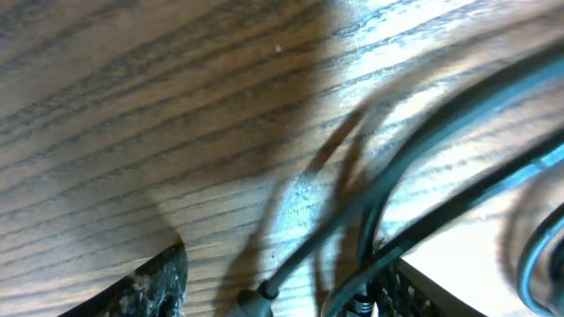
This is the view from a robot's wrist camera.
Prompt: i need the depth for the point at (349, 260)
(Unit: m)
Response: The point at (349, 260) lies at roughly 0.101 m from the camera.

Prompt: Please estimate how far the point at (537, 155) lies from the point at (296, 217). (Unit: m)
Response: The distance of the point at (537, 155) from the point at (296, 217) is about 0.074 m.

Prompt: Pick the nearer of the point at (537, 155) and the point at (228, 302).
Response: Between the point at (537, 155) and the point at (228, 302), the lens is nearest to the point at (537, 155).

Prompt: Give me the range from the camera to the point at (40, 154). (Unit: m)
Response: The depth at the point at (40, 154) is 0.075 m.

